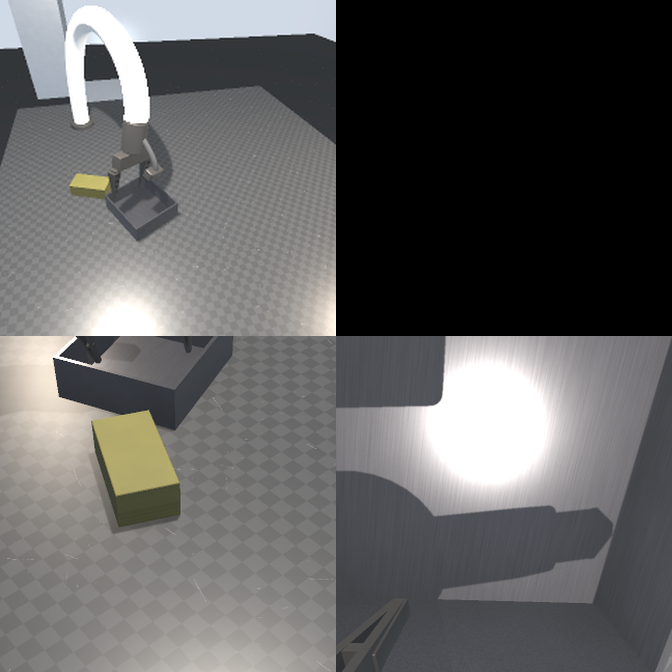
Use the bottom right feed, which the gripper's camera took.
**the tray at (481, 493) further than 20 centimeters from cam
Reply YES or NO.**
NO.

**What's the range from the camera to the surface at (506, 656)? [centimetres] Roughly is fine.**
11

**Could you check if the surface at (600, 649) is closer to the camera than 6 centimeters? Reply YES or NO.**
NO.

